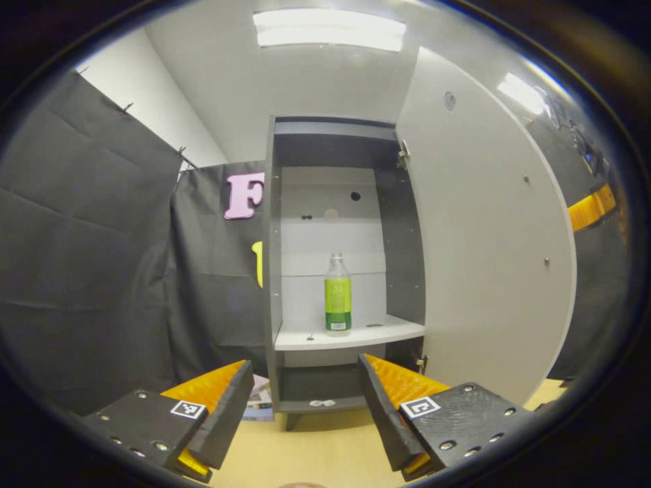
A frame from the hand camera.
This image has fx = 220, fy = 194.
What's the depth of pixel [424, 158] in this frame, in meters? 0.444 m
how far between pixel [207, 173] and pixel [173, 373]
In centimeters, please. 147.2 cm
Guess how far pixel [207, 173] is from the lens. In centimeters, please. 127.3 cm
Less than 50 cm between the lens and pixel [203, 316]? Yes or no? No
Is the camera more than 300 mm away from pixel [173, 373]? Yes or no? Yes
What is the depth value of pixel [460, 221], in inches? 13.9 in
